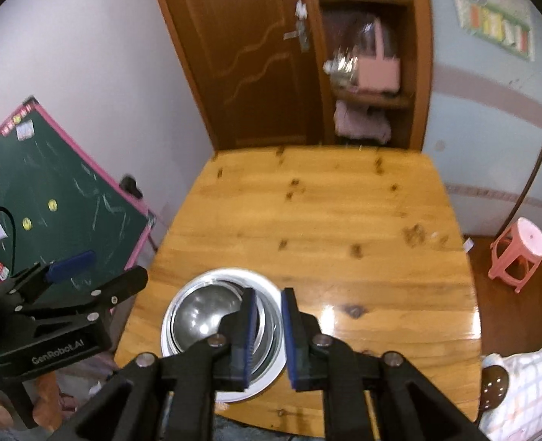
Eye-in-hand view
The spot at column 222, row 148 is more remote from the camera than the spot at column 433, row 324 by 1.505 m.
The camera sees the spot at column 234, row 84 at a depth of 1.347 m.
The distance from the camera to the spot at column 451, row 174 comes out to 0.801 m.
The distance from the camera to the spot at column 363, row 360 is 0.069 m.
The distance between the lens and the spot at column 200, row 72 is 1.296 m.
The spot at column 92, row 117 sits 0.730 m from the camera.
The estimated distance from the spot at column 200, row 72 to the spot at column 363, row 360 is 1.691 m.
